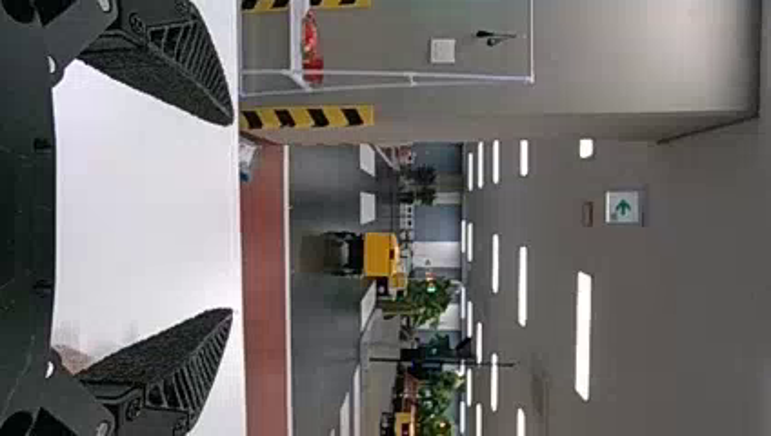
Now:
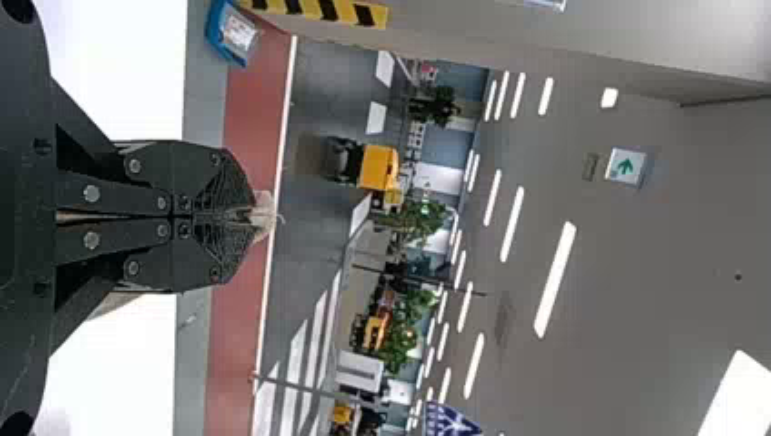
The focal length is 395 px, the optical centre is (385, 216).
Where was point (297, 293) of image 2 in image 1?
[320, 401]
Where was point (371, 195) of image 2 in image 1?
[376, 282]
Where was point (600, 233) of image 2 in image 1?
[617, 276]
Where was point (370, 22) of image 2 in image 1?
[358, 121]
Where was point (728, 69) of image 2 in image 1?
[692, 104]
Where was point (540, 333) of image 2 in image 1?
[585, 394]
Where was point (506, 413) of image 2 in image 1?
out of view
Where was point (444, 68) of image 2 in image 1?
[420, 150]
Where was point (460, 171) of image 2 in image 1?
[456, 243]
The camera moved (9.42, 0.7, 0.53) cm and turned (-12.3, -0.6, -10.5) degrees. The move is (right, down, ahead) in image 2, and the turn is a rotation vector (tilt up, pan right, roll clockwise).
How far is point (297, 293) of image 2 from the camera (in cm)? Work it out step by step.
Same point in image 1: (320, 401)
Lens distortion: small
With the camera's turn undone = (320, 401) rotated by (12.3, 0.6, 10.5) degrees = (306, 293)
Shift in x = 306 - 297 = 9 px, too small to triangulate
Estimated depth ≈ 439.9 cm
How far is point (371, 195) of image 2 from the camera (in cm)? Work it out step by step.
Same point in image 1: (376, 282)
Lens distortion: small
With the camera's turn undone = (376, 282) rotated by (12.3, 0.6, 10.5) degrees = (376, 195)
Shift in x = 376 - 371 = 5 px, too small to triangulate
Estimated depth ≈ 863.8 cm
